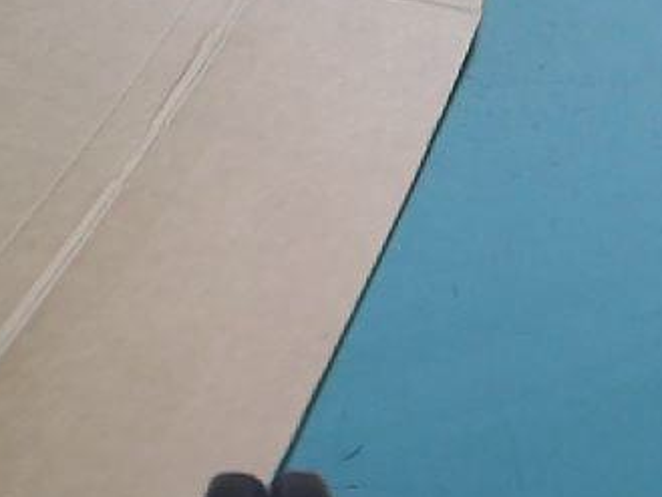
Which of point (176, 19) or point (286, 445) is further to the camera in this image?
point (176, 19)

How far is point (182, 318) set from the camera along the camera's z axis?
310 millimetres

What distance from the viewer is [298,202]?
1.150 feet

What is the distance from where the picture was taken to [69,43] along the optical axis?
403 mm

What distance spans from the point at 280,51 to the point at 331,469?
196 millimetres

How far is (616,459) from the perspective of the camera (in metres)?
0.28

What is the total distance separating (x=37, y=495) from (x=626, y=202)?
0.22m

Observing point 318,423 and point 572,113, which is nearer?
point 318,423

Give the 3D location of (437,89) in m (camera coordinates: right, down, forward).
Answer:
(0.042, -0.063, 0.400)

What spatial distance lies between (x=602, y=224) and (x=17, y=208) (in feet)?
0.66

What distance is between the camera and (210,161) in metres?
0.36

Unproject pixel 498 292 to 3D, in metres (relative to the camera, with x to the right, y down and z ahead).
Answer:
(0.054, 0.015, 0.328)

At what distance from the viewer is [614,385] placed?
0.30 metres

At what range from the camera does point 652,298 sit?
0.33 m

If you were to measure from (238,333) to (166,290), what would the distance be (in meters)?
0.03

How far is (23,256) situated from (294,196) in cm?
9.6

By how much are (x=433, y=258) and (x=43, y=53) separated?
18.1 centimetres

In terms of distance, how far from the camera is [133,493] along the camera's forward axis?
0.873ft

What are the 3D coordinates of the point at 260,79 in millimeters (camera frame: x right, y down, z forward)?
(-28, -67, 397)

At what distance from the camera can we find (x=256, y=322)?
31.1 centimetres

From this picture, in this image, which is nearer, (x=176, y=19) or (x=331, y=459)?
(x=331, y=459)
